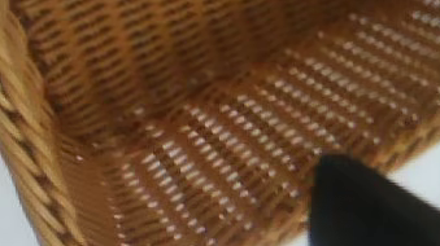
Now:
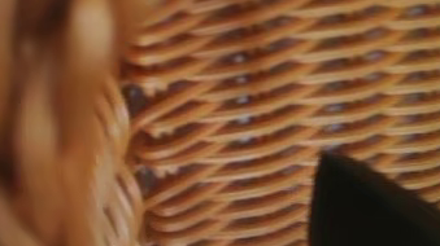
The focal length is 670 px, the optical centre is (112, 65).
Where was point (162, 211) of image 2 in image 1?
[36, 37]
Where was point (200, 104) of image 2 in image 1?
out of view
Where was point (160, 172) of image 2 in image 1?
[30, 15]
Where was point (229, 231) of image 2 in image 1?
[77, 46]
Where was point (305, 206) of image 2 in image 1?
[115, 25]
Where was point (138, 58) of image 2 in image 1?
out of view
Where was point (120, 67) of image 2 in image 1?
out of view
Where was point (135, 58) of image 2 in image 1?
out of view
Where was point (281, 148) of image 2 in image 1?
out of view
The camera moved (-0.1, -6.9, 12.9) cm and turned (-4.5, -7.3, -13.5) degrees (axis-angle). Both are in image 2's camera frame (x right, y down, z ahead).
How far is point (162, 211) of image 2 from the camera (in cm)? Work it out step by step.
In image 1: (36, 37)
Lens distortion: small
Without the rotation = (36, 37) rotated by (4.5, 7.3, 13.5) degrees = (136, -22)
Shift in y = -22 − 211 = -233 px
Pixels from centre = -22 − 65 = -87 px
Depth = (focal length × move down − pixels from centre × move ahead) ÷ shift = (670 × (-6.9) − (-87) × 12.9) ÷ (-233) = (-4623 − (-1122.3)) ÷ (-233) = -3500.7 ÷ (-233) = 15.0 cm
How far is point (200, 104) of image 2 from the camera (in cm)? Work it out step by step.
In image 1: out of view, so can't triangulate
Estimated depth ≈ 14.3 cm
